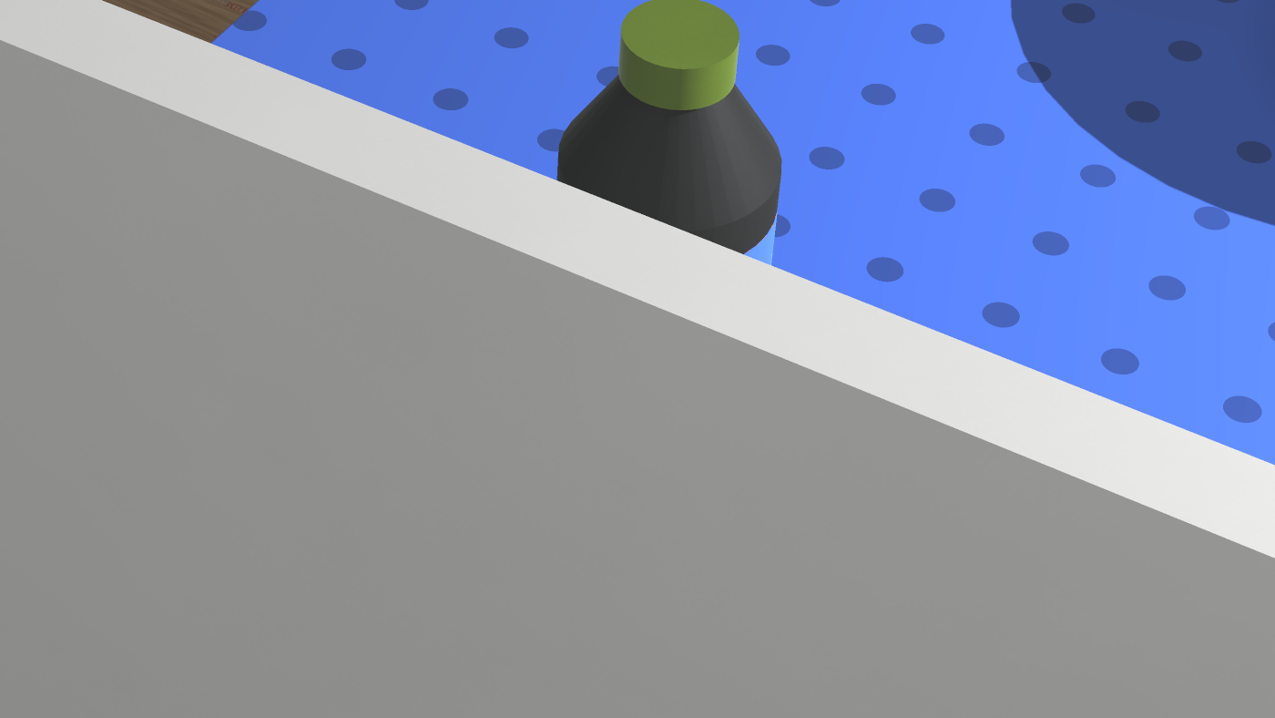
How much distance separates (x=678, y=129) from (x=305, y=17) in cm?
25.1

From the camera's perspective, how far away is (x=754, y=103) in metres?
0.96

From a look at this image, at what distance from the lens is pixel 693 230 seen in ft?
2.52

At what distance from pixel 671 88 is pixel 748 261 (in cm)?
23.6

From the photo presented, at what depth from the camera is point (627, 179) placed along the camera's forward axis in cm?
76.6

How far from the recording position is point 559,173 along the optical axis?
78.4cm

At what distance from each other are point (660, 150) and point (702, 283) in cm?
24.8

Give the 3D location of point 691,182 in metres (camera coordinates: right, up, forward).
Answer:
(0.014, 0.045, 0.765)

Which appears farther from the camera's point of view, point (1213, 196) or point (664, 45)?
point (1213, 196)

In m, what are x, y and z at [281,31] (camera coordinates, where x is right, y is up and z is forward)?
(-0.114, 0.105, 0.971)

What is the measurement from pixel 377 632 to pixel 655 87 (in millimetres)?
198

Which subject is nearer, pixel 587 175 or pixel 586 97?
pixel 587 175

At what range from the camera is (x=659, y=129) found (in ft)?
2.50

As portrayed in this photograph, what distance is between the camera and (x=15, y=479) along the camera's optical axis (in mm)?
642

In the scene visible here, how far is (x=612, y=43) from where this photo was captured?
3.202ft

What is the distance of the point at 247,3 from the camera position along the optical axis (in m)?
2.19

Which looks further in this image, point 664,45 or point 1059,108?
point 1059,108

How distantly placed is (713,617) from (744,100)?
25.1 centimetres

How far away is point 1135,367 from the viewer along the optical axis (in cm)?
87.7

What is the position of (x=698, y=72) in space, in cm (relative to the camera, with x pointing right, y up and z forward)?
(1.5, 7.1, 75.1)

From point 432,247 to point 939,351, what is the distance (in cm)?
9.2
